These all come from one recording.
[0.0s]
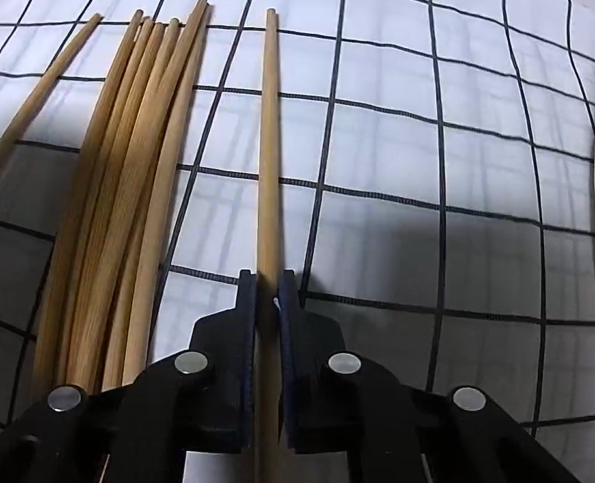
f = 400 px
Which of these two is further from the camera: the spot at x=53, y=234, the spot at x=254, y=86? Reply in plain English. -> Of the spot at x=53, y=234 and the spot at x=254, y=86, the camera is farther from the spot at x=254, y=86.
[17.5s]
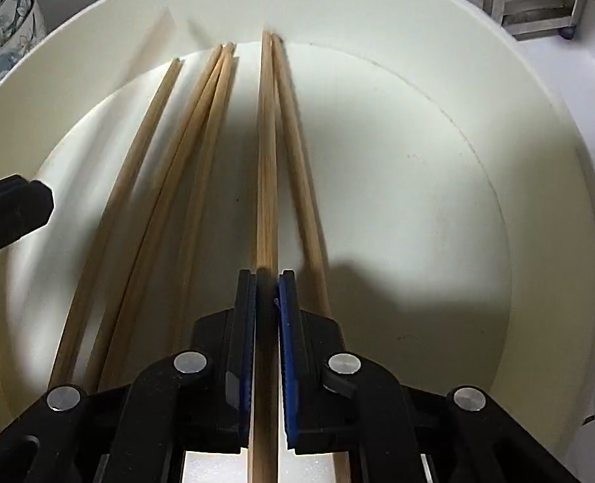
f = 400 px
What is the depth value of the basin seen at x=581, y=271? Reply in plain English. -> The basin seen at x=581, y=271 has a depth from the camera of 0.092 meters.
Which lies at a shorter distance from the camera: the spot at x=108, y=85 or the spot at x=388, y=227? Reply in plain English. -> From the camera's viewpoint, the closer of the spot at x=108, y=85 and the spot at x=388, y=227 is the spot at x=388, y=227.
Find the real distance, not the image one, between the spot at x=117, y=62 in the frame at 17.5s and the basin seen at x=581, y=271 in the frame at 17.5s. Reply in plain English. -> Measured in 3D, the distance from the spot at x=117, y=62 in the frame at 17.5s to the basin seen at x=581, y=271 in the frame at 17.5s is 0.247 meters.
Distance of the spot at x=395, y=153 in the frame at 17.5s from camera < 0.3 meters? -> Yep.
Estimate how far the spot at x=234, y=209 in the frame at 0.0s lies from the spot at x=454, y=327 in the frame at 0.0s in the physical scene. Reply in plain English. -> The straight-line distance between the spot at x=454, y=327 in the frame at 0.0s and the spot at x=234, y=209 in the frame at 0.0s is 0.088 meters.
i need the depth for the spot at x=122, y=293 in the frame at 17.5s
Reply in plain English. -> From the lens, the spot at x=122, y=293 in the frame at 17.5s is about 0.164 meters away.
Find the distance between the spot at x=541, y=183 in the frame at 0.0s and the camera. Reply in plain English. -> From where the picture was taken, the spot at x=541, y=183 in the frame at 0.0s is about 0.148 meters away.
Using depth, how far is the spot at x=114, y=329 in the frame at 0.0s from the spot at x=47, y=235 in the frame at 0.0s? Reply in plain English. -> Taking depth into account, the spot at x=114, y=329 in the frame at 0.0s and the spot at x=47, y=235 in the frame at 0.0s are 0.048 meters apart.
